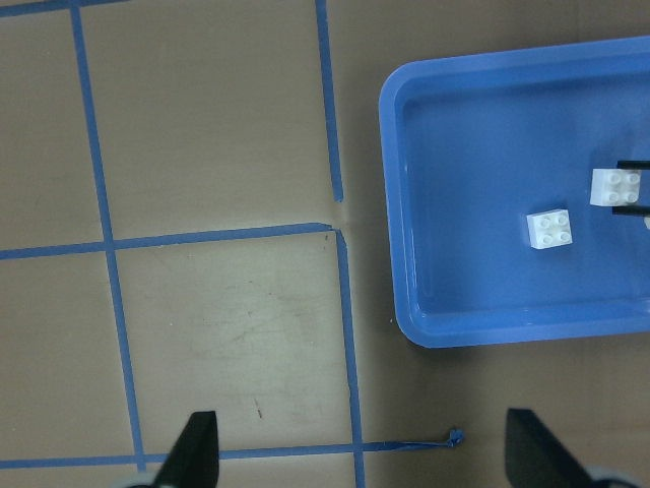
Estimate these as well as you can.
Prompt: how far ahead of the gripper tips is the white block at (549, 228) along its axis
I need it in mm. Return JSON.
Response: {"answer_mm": 292}

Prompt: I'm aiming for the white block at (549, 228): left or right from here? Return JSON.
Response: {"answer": "right"}

